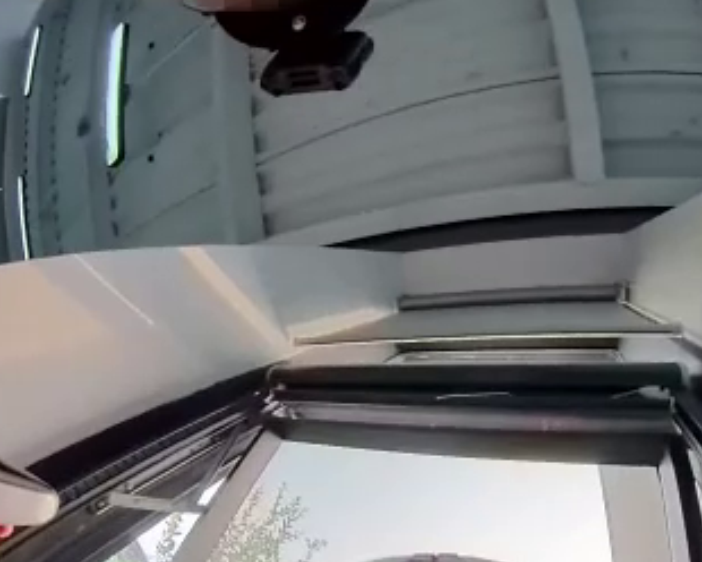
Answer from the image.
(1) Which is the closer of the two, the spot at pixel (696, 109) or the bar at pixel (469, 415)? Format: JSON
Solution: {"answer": "bar at pixel (469, 415)"}
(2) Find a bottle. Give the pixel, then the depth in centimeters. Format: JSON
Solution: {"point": null, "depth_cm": null}
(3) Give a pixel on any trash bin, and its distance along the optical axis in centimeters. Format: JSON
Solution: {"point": null, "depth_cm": null}
